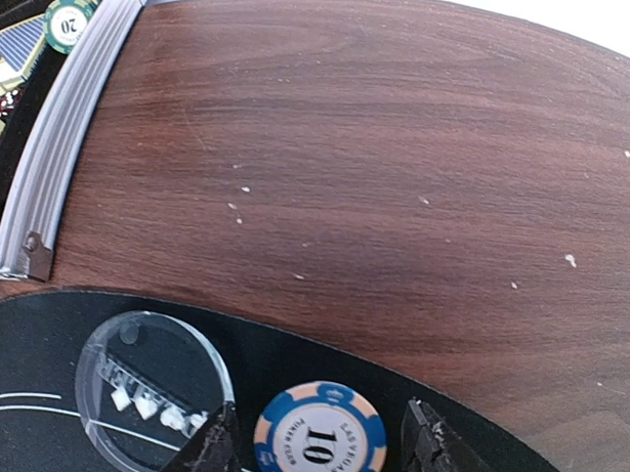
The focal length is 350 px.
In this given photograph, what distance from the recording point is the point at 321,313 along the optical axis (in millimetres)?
116

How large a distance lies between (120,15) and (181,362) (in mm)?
197

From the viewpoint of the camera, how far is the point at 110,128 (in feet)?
0.48

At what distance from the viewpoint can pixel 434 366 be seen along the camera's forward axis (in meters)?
0.11

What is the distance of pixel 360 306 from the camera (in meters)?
0.12

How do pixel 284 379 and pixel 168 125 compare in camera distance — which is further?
pixel 168 125

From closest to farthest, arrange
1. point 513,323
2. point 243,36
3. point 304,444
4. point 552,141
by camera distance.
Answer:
point 304,444
point 513,323
point 552,141
point 243,36

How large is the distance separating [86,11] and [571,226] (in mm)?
276

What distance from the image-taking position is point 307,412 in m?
0.09

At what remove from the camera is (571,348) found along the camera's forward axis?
0.11 m

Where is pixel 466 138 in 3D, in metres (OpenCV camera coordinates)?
(0.066, -0.042, 0.138)

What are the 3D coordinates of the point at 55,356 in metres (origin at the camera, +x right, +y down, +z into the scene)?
(-0.107, 0.050, 0.110)

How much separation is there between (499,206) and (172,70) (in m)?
0.17

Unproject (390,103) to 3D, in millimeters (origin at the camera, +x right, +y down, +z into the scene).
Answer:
(34, -59, 145)

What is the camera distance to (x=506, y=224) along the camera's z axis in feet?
0.41

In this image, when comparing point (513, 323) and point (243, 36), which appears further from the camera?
point (243, 36)

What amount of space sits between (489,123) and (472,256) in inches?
2.61

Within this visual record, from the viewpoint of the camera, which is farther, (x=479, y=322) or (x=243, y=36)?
(x=243, y=36)

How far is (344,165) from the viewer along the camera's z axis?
135mm

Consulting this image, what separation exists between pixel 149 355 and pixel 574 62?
27.1 cm

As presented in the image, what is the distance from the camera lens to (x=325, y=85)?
14.9 centimetres

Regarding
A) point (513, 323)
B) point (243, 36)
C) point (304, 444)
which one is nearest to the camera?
point (304, 444)

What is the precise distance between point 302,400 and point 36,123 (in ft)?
0.50
